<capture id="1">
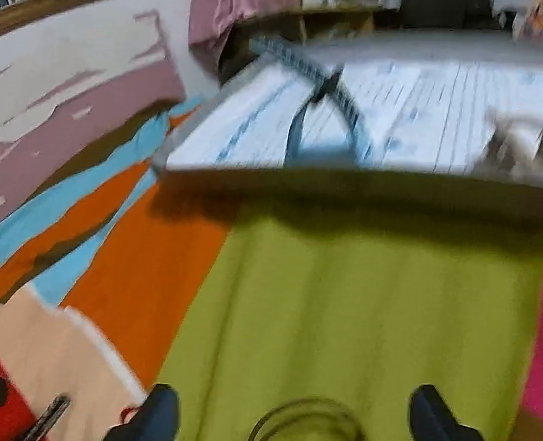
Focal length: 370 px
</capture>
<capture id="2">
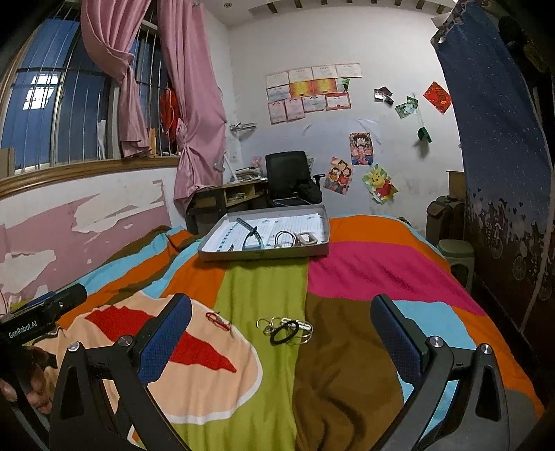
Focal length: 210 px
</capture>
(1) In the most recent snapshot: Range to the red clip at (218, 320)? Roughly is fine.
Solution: 39 cm
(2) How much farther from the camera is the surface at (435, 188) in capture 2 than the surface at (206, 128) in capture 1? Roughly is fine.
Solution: 154 cm
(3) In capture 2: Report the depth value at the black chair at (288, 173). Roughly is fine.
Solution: 214 cm
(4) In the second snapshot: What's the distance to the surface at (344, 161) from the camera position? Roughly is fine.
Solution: 216 cm
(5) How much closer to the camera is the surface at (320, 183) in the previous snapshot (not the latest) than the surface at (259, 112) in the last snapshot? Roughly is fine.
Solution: 204 cm
